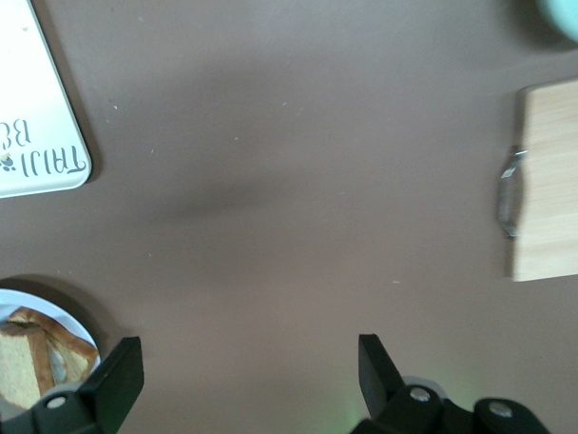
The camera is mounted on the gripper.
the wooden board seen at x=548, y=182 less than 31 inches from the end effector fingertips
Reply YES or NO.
YES

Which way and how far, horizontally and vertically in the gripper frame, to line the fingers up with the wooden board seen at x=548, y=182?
right by 12.2 inches, up by 2.3 inches

